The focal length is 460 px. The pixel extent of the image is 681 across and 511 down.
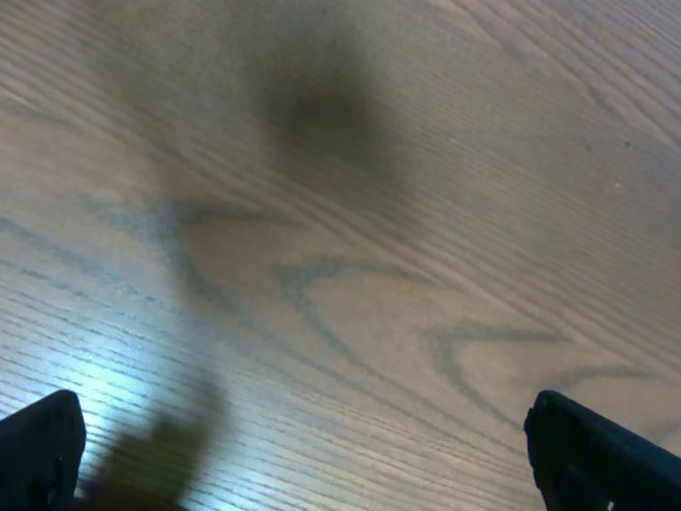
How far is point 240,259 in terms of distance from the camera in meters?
0.276

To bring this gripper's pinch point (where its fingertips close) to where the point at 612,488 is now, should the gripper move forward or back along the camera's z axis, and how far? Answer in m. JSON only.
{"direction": "back", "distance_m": 0.023}

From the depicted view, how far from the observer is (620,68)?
0.379 m

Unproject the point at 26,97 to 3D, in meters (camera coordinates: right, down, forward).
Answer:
(-0.177, -0.089, 0.243)

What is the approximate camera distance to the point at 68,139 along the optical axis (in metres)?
0.249

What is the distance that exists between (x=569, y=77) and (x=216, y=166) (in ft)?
0.906

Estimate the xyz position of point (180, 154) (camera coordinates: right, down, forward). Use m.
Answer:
(-0.096, -0.061, 0.268)

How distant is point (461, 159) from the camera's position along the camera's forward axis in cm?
32.9

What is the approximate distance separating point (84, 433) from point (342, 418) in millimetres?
214

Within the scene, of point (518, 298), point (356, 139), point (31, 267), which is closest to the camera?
point (31, 267)

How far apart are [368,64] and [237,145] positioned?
106mm

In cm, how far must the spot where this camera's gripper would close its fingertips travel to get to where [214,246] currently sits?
19.3

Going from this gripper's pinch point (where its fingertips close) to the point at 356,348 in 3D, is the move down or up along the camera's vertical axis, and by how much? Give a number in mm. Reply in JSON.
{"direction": "down", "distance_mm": 25}

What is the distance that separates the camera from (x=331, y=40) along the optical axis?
0.303 meters

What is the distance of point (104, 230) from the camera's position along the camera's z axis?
25.2 centimetres

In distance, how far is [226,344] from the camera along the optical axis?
0.270 meters

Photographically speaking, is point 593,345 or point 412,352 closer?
point 412,352

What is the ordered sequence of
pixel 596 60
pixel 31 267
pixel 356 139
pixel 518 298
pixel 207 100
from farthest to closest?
pixel 596 60 → pixel 518 298 → pixel 356 139 → pixel 207 100 → pixel 31 267

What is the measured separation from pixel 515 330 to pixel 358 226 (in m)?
0.136

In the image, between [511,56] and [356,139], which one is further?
[511,56]

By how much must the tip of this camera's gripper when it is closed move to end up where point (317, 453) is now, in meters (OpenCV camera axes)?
(-0.006, 0.088, 0.189)

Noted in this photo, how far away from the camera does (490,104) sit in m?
0.339

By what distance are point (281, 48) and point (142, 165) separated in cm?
11.6

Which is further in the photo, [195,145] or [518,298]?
[518,298]

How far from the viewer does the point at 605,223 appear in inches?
14.35

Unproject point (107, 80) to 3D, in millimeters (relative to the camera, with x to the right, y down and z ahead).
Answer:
(-137, -103, 257)

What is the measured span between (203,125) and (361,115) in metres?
0.103
